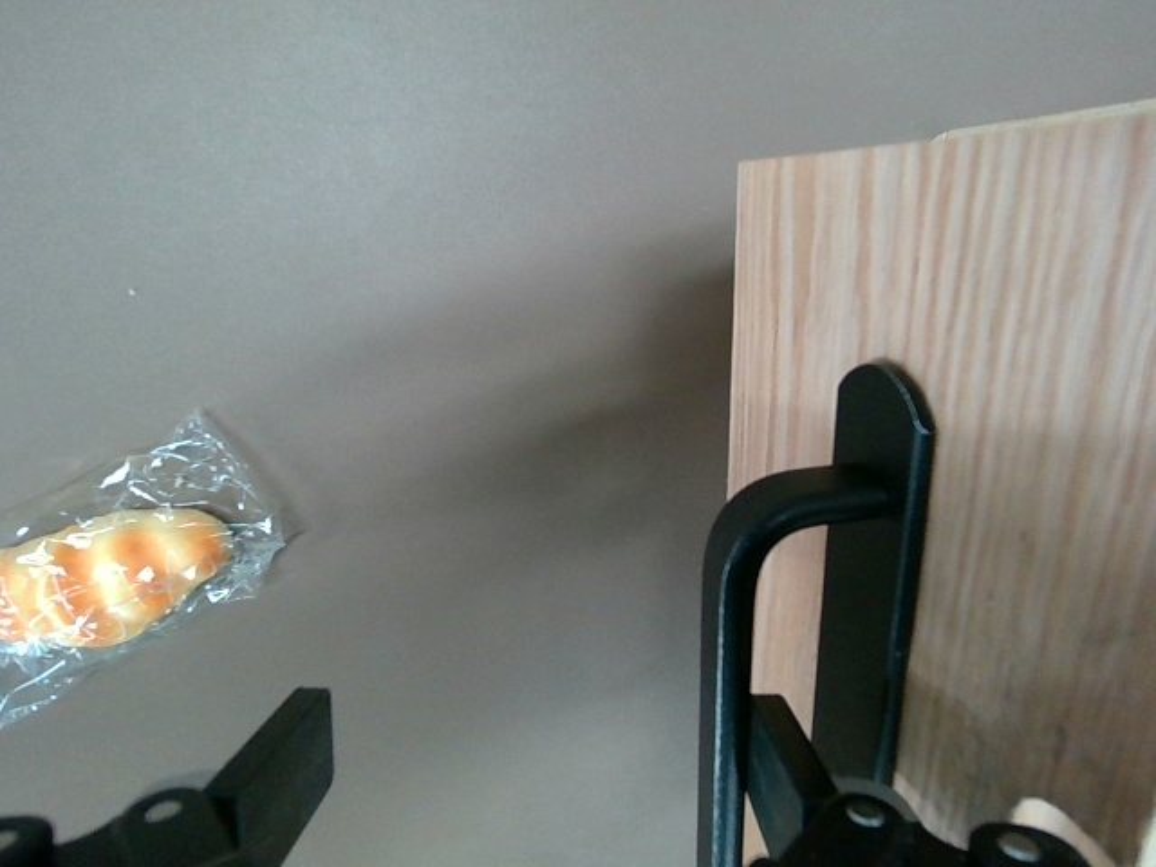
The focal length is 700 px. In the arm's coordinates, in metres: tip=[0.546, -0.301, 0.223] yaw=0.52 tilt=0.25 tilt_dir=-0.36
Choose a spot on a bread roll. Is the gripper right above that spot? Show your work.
Bread roll: at (91, 586)
Going straight down, the gripper lands at: (488, 399)
Error right in the image ≈ -0.192 m
Error up in the image ≈ -0.069 m
Image right, in the arm's axes = (cos(yaw), sin(yaw)) = (cos(0.52), sin(0.52)) = (0.868, 0.497)
Image up, in the arm's axes = (-sin(yaw), cos(yaw)) = (-0.497, 0.868)
Move = error right * image right + error up * image up = -0.192 * (0.868, 0.497) + (-0.069) * (-0.497, 0.868) = (-0.132, -0.155) m
Target = tip + move = (0.546, -0.301) + (-0.132, -0.155) = (0.414, -0.456) m
Distance to move = sqrt((-0.132)^2 + (-0.155)^2) = 0.204 m
Lined up (within 0.02 m)? 0.204 >= 0.02, so no
